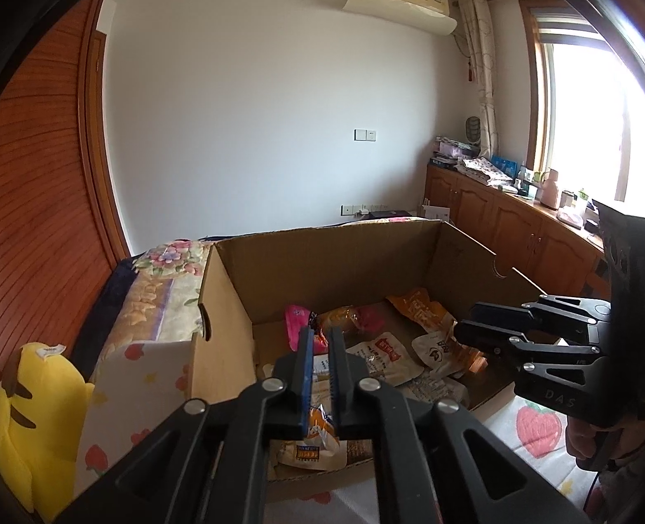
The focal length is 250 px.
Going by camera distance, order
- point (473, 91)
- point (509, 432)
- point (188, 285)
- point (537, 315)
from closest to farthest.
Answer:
point (537, 315), point (509, 432), point (188, 285), point (473, 91)

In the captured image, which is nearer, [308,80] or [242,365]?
[242,365]

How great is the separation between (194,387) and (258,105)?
1.747 m

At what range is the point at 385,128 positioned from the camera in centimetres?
167.6

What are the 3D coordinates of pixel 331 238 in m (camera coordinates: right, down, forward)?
(0.010, -0.027, 0.290)

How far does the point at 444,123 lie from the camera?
5.654ft

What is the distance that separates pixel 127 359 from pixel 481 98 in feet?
7.378

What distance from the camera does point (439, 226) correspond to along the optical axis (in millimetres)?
325

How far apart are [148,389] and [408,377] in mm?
292

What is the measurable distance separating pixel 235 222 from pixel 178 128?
2.741ft

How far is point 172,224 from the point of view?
1.673 metres

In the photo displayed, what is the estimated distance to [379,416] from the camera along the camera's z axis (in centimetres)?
6.1

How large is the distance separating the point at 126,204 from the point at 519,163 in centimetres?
293.6

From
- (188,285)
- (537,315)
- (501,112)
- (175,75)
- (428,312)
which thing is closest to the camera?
(537,315)

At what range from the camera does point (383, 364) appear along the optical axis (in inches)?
9.98

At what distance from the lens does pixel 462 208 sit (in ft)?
5.230

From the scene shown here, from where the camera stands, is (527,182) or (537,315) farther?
(527,182)

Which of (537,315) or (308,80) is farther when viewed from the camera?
(308,80)

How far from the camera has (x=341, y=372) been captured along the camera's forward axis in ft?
0.277

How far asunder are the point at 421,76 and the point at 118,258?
226.1cm

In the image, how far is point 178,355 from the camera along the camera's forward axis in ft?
0.866

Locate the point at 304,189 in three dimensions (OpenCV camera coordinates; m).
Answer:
(-0.129, -0.535, 1.806)

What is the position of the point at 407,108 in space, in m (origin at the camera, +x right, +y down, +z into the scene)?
(0.656, -1.191, 1.617)
